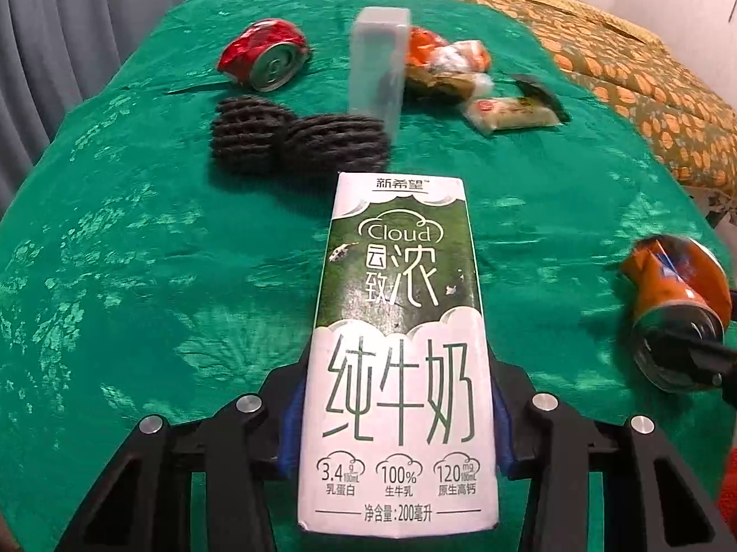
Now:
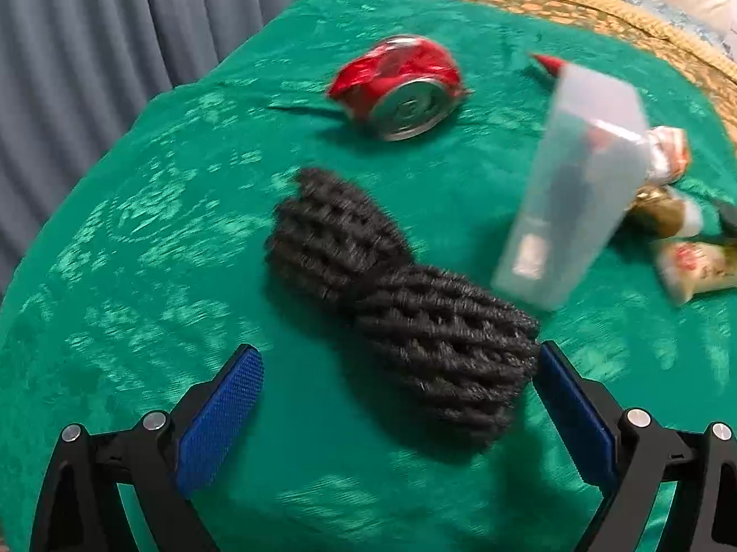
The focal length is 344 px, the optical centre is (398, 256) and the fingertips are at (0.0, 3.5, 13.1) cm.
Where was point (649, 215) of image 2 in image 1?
[449, 87]
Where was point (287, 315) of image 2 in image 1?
[230, 187]
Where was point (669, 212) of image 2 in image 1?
[462, 81]
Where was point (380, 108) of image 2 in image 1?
[255, 68]
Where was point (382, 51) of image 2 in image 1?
[251, 32]
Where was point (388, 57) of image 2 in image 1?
[256, 35]
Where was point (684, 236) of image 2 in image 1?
[482, 95]
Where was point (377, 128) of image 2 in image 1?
[254, 85]
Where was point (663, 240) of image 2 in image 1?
[466, 101]
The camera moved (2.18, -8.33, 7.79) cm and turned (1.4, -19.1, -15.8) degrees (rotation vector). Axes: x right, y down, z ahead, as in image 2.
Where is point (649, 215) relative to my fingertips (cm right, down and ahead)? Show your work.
In image 1: (449, 87)
Lens distortion: too large to triangulate
Depth ≈ 14.6 cm
Right of the camera ≈ 13.4 cm
Down from the camera ≈ -2.2 cm
Offset = (right, down, depth) − fingertips = (13.4, -2.2, 14.6) − (0.0, 3.5, 13.1) = (13.4, -5.7, 1.5) cm
Between the fingers? no
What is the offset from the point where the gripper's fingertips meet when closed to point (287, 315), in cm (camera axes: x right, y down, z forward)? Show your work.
In image 1: (230, 187)
Lens distortion: too large to triangulate
Depth ≈ 14.0 cm
Right of the camera ≈ -4.7 cm
Down from the camera ≈ 2.5 cm
Offset = (right, down, depth) − fingertips = (-4.7, 2.5, 14.0) − (0.0, 3.5, 13.1) = (-4.7, -1.0, 0.9) cm
Between the fingers? maybe
